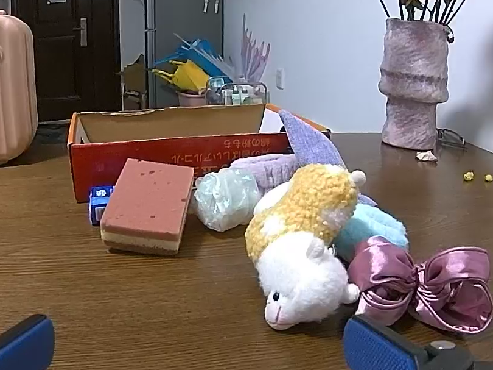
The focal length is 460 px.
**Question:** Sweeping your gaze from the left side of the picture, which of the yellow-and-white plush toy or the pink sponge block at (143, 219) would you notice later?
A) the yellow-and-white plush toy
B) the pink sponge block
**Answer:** A

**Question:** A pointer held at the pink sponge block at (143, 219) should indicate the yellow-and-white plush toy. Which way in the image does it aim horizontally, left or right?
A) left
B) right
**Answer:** B

